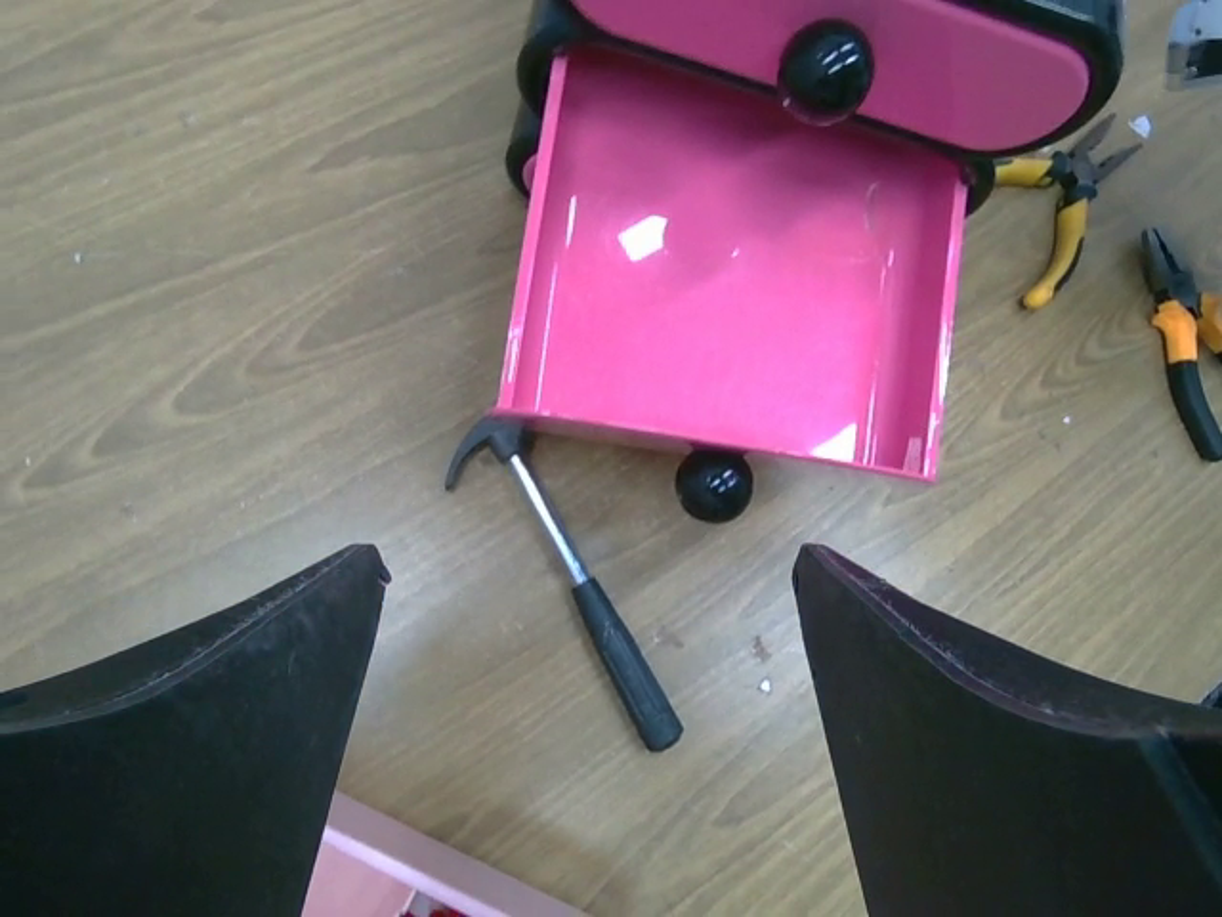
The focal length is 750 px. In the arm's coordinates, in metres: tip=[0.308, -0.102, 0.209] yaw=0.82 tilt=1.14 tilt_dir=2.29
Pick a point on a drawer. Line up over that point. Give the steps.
Drawer: pixel (736, 270)
Spot straight below the gripper: (513, 617)
Gap right in the picture ≈ 0.085 m
Gap up in the picture ≈ 0.141 m
Picture right, in the arm's axes = (cos(yaw), sin(yaw)) = (cos(0.82), sin(0.82)) = (0.682, 0.731)
Picture up, in the arm's axes = (-sin(yaw), cos(yaw)) = (-0.731, 0.682)
Move = gap right × picture right + gap up × picture up = 0.085 × (0.682, 0.731) + 0.141 × (-0.731, 0.682) = (-0.045, 0.158) m
Goal = tip + move = (0.308, -0.102) + (-0.045, 0.158) = (0.263, 0.056) m
Distance to move = √((-0.045)² + 0.158²) = 0.164 m
Lined up already (within 0.02 m)? 0.164 ≥ 0.02, so no
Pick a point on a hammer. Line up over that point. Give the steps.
Hammer: pixel (592, 612)
Spot straight below the gripper: (513, 617)
Gap right in the picture ≈ 0.033 m
Gap up in the picture ≈ 0.001 m
Picture right, in the arm's axes = (cos(yaw), sin(yaw)) = (cos(0.82), sin(0.82)) = (0.682, 0.731)
Picture up, in the arm's axes = (-sin(yaw), cos(yaw)) = (-0.731, 0.682)
Move = gap right × picture right + gap up × picture up = 0.033 × (0.682, 0.731) + 0.001 × (-0.731, 0.682) = (0.022, 0.025) m
Goal = tip + move = (0.308, -0.102) + (0.022, 0.025) = (0.330, -0.077) m
Distance to move = √(0.022² + 0.025²) = 0.033 m
Lined up already (within 0.02 m)? 0.033 ≥ 0.02, so no
